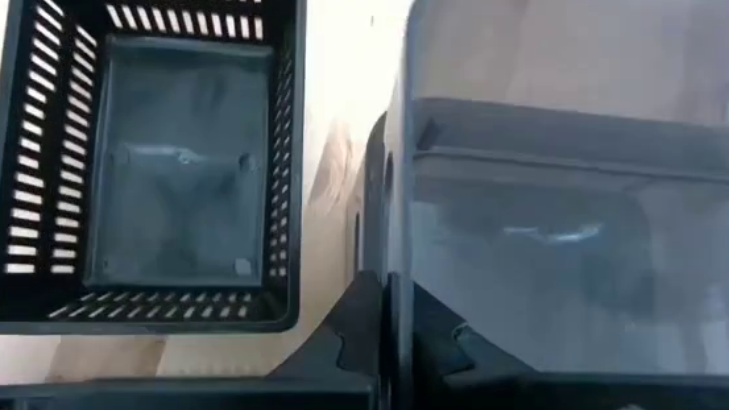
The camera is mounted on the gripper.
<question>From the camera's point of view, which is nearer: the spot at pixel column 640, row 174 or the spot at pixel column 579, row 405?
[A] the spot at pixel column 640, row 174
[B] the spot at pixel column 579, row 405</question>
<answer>B</answer>
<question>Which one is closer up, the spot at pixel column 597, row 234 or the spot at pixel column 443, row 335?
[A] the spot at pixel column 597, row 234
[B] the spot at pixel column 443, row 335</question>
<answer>B</answer>
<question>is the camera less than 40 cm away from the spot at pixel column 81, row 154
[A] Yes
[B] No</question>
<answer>A</answer>
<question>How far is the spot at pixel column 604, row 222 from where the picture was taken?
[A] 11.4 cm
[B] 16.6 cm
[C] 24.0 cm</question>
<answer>C</answer>
